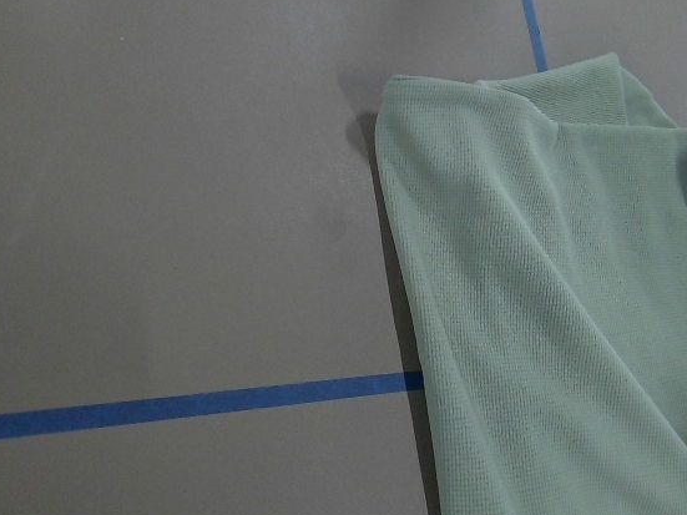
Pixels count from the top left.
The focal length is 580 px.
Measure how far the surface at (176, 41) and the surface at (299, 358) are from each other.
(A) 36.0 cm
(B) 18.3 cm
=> (B)
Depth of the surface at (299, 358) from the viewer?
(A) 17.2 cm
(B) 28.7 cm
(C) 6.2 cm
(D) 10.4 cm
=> (B)
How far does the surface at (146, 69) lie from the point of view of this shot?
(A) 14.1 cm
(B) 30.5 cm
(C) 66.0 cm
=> (B)
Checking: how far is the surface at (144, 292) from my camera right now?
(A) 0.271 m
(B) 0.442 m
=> (A)
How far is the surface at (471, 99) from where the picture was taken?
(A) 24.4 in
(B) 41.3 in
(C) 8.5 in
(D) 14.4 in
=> (D)
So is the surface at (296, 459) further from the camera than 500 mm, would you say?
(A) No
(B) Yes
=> (A)
